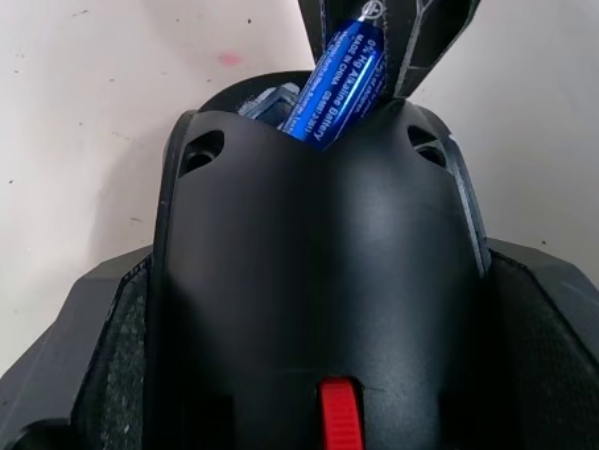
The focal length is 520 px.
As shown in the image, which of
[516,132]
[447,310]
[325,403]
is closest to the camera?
[325,403]

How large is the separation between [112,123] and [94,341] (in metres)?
0.077

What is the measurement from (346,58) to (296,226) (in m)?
0.032

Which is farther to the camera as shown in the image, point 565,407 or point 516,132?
point 516,132

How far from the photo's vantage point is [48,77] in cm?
13.0

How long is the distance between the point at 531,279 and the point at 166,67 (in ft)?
0.337

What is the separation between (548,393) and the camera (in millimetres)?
71

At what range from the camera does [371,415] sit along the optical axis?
0.077 metres

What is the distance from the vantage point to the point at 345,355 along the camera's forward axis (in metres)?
0.079

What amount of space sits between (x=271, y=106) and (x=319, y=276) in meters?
0.032

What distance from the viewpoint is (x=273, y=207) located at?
9.0cm

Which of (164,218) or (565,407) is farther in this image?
(164,218)

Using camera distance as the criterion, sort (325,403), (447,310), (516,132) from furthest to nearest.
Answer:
1. (516,132)
2. (447,310)
3. (325,403)

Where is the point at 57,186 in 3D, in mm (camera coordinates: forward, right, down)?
(117, -56, -9)

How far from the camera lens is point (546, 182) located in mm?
127

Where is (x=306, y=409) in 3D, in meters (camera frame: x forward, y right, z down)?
(0.068, 0.001, 0.024)

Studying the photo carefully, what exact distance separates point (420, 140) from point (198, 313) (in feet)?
0.166

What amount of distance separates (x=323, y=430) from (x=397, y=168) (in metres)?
0.048

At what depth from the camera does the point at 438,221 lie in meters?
0.094

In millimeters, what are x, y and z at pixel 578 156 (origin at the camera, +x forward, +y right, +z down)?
(131, 68, -17)

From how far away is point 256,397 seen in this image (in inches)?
2.74

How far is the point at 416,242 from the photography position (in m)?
0.091
